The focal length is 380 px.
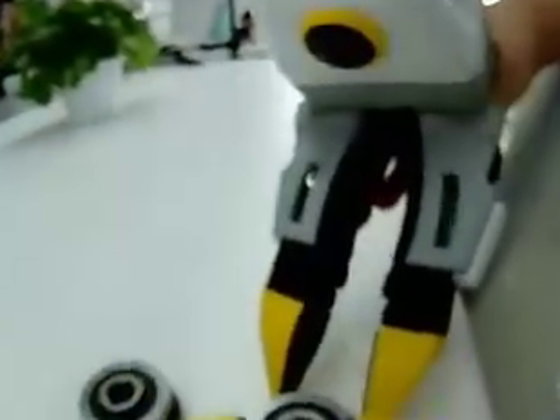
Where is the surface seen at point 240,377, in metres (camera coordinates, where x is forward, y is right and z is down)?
(0.168, -0.019, 0.078)

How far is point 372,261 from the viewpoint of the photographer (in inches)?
9.78

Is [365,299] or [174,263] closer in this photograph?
[365,299]

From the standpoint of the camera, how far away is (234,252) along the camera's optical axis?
0.266m

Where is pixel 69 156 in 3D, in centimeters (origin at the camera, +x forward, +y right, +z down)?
(52.5, -32.2, -8.7)

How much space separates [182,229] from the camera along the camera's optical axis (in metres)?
0.299

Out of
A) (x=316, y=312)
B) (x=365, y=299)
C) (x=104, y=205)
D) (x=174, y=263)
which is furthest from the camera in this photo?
(x=104, y=205)

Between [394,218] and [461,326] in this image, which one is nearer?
[461,326]

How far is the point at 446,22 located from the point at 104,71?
30.07 inches

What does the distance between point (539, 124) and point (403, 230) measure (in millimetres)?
168

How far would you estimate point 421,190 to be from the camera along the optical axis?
131 millimetres

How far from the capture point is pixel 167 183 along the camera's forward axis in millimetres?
388

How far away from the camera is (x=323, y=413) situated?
128 millimetres

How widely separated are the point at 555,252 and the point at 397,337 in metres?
0.138

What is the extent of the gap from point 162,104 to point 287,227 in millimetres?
752

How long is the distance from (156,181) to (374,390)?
330 millimetres

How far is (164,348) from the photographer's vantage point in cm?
18.6

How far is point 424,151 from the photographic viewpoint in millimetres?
132

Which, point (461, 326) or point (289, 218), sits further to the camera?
point (461, 326)

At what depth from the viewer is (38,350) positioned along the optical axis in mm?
180

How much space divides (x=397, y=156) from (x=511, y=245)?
13.6 cm

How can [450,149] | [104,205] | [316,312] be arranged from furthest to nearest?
[104,205] > [316,312] > [450,149]

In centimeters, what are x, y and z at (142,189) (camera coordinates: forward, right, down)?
(38.0, -14.2, -2.3)
